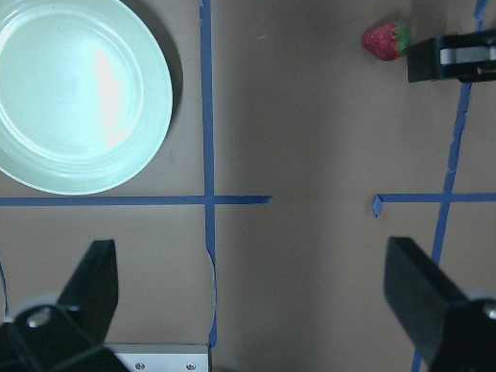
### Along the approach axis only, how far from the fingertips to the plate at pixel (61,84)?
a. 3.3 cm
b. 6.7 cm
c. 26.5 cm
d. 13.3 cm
c.

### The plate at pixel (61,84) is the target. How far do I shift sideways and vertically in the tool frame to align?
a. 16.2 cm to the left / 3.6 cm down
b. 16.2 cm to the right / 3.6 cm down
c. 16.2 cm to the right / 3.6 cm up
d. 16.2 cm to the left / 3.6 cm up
d.

